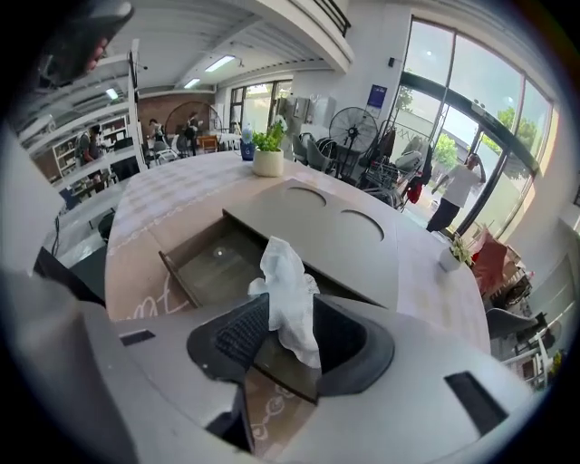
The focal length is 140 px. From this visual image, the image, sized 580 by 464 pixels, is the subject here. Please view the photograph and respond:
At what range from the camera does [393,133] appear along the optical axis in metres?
1.824

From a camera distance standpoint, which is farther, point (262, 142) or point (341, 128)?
point (341, 128)

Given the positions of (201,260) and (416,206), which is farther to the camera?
(416,206)

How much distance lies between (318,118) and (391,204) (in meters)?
2.368

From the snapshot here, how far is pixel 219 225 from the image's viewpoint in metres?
0.180

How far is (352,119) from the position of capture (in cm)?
202.9

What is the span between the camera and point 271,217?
0.187 metres

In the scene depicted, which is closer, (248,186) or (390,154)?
(248,186)

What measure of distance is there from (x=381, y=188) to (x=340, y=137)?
4.800 feet

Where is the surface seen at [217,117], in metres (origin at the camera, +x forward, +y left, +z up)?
(4.481, 3.108, 4.803)

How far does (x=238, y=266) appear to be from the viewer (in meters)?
0.167

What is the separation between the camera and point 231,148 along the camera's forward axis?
4304 millimetres

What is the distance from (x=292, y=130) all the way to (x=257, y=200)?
137.00 inches

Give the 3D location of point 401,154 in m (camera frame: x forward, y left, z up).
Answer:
(2.156, -2.306, 1.553)

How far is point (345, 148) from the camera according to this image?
8.222 ft

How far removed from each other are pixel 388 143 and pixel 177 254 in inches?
120.53

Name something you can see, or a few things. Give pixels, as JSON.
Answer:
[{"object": "crumpled white tissue", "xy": [288, 304]}]

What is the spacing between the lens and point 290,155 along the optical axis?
321.3 centimetres
